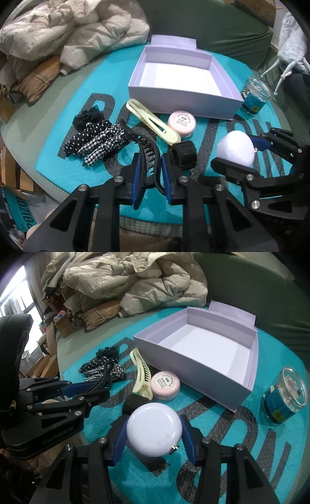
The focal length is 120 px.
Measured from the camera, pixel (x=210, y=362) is 23 cm away.
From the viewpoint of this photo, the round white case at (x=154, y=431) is 9 cm away.
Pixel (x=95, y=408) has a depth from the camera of 21 cm.
